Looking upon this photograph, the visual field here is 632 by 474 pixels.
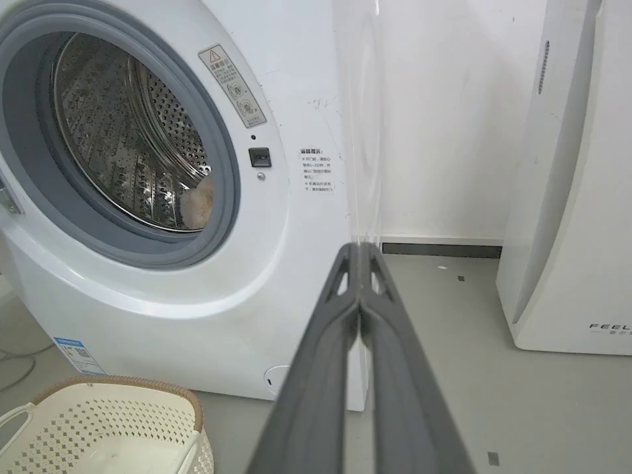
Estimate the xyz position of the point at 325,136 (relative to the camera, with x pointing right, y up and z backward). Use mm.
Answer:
(10, 99, -319)

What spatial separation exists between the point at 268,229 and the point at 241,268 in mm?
86

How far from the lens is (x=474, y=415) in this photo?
21.67 inches

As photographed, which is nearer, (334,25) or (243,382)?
(334,25)

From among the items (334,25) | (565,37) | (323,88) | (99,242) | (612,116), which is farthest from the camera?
(99,242)

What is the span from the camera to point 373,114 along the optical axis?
58.6cm

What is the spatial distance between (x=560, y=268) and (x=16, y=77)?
0.818 metres

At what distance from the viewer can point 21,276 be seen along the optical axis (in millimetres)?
580

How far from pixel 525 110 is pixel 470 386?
1.991 feet

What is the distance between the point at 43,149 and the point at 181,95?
300 millimetres

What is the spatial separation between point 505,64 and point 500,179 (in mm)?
268

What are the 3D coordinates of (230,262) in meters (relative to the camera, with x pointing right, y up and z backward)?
(-0.119, -0.035, -0.471)

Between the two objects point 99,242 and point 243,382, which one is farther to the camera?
point 243,382

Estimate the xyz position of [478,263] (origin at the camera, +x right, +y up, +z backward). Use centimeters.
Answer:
(47.3, -7.8, -89.6)

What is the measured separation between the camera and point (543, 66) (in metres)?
0.476

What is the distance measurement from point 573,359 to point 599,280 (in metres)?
0.215

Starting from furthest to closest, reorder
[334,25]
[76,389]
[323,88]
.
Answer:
[76,389] → [323,88] → [334,25]

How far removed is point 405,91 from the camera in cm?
73.7

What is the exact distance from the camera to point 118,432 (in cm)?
60.6

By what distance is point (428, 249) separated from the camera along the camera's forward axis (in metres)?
0.948

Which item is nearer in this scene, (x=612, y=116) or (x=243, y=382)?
(x=612, y=116)

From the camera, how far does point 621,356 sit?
1.889 ft

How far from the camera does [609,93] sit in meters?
0.355
